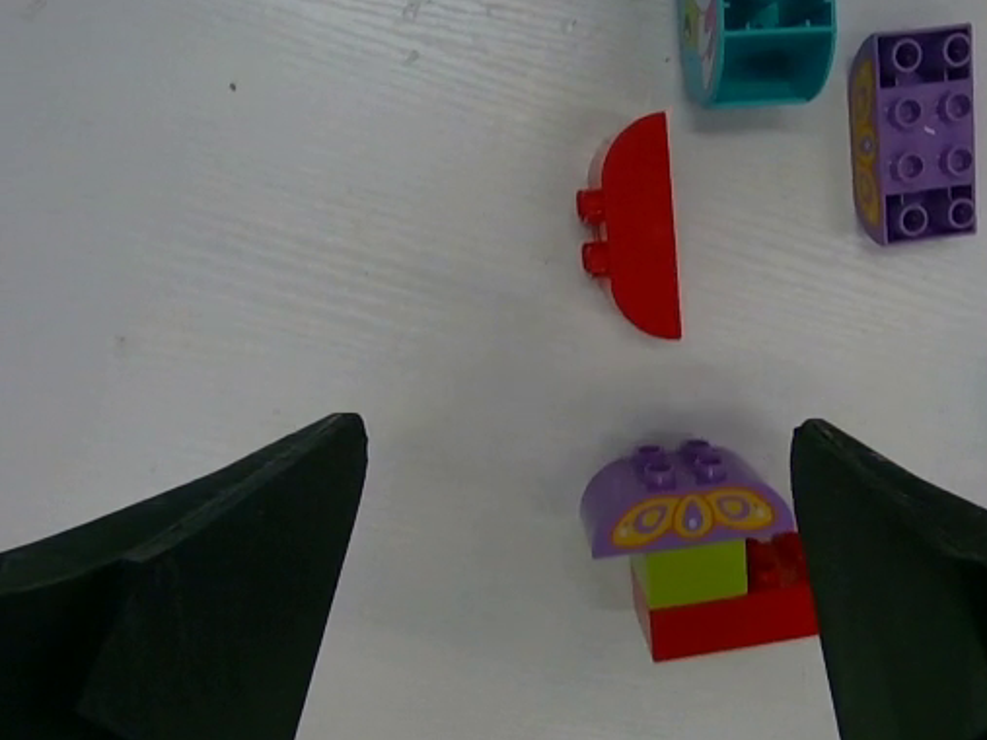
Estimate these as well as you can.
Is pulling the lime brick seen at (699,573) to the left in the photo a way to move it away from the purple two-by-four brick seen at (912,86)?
yes
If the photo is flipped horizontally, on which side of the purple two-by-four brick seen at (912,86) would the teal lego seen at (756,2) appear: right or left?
right
